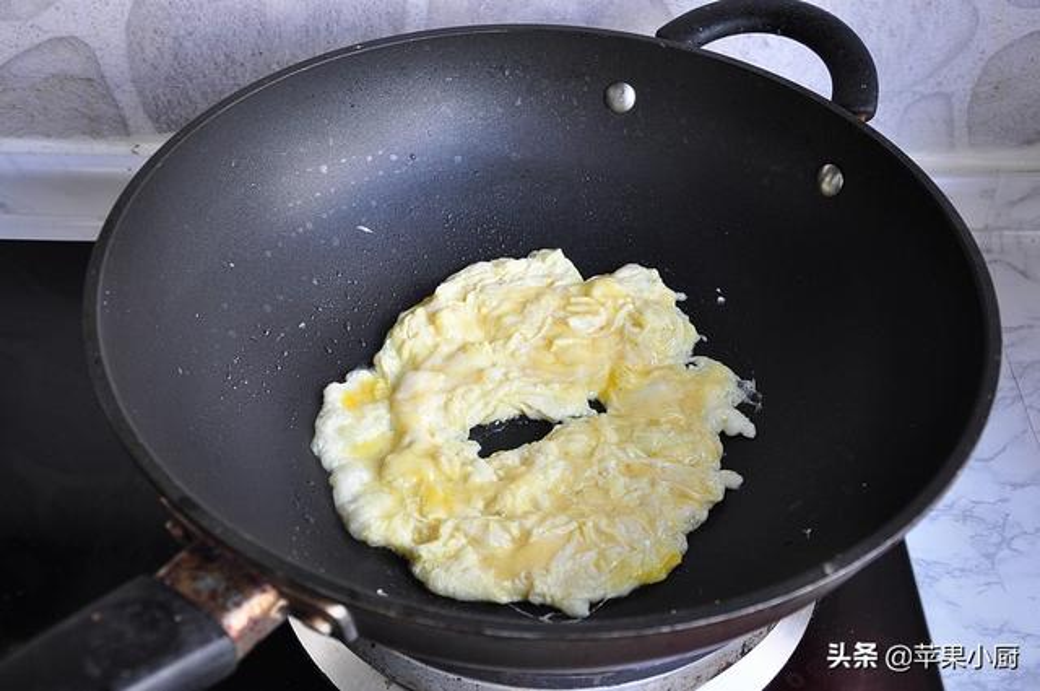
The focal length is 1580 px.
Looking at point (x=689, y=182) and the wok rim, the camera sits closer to the wok rim.
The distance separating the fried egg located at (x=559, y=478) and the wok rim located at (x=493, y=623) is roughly 16cm.
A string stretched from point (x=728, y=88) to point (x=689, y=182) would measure 5cm.
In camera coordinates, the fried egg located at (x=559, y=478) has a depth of 66cm.
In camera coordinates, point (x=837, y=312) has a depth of 69cm.
